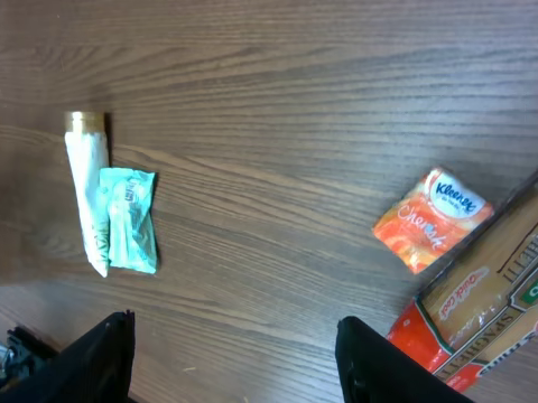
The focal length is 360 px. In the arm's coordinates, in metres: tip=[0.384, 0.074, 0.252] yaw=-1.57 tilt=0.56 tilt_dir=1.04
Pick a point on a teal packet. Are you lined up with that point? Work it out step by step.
Teal packet: at (126, 184)
Going straight down, the gripper lands at: (379, 200)
Error right in the picture ≈ -0.286 m
Error up in the picture ≈ 0.001 m
Picture right, in the arm's axes = (cos(yaw), sin(yaw)) = (cos(-1.57), sin(-1.57)) = (0.001, -1.000)
Picture up, in the arm's axes = (-sin(yaw), cos(yaw)) = (1.000, 0.001)
Move = error right · picture right + error up · picture up = -0.286 · (0.001, -1.000) + 0.001 · (1.000, 0.001) = (0.001, 0.286) m
Target = tip + move = (0.384, 0.074) + (0.001, 0.286) = (0.385, 0.360) m
Distance to move = √(0.001² + 0.286²) = 0.286 m
Lined up (within 0.02 m)? 0.286 ≥ 0.02, so no
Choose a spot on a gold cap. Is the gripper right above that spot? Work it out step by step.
Gold cap: at (84, 122)
Going straight down, the gripper lands at: (379, 200)
Error right in the picture ≈ -0.337 m
Error up in the picture ≈ 0.075 m
Picture right, in the arm's axes = (cos(yaw), sin(yaw)) = (cos(-1.57), sin(-1.57)) = (0.001, -1.000)
Picture up, in the arm's axes = (-sin(yaw), cos(yaw)) = (1.000, 0.001)
Move = error right · picture right + error up · picture up = -0.337 · (0.001, -1.000) + 0.075 · (1.000, 0.001) = (0.075, 0.337) m
Target = tip + move = (0.384, 0.074) + (0.075, 0.337) = (0.459, 0.411) m
Distance to move = √(0.075² + 0.337²) = 0.345 m
Lined up (within 0.02 m)? 0.345 ≥ 0.02, so no
